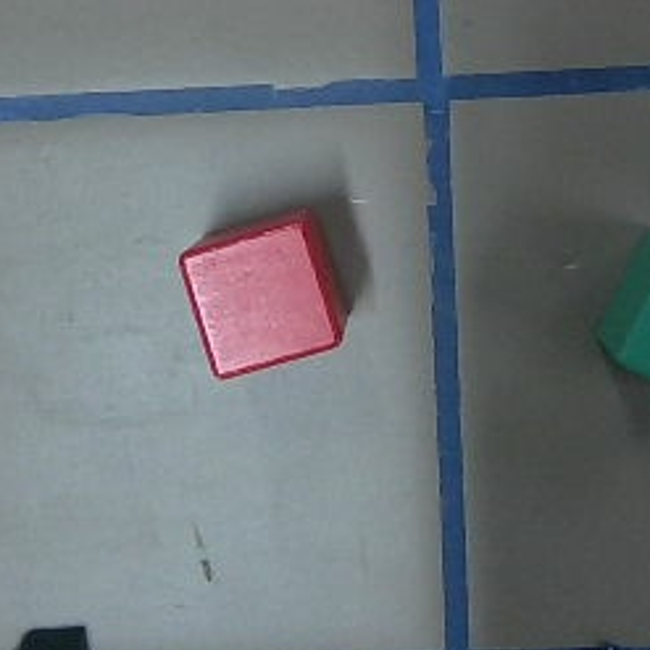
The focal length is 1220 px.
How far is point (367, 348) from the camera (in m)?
0.493
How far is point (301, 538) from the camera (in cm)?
50.2
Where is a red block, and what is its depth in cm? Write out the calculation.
Pixel: (261, 282)
Edges: (244, 226), (283, 363)
Apparent size = sqrt((283 - 244)**2 + (363 - 226)**2) = 142 px
True size ~ 5.1 cm
Depth = focal length * true size / apparent size = 1220 * 5.1 / 142 = 43.8 cm
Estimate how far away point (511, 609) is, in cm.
50.3
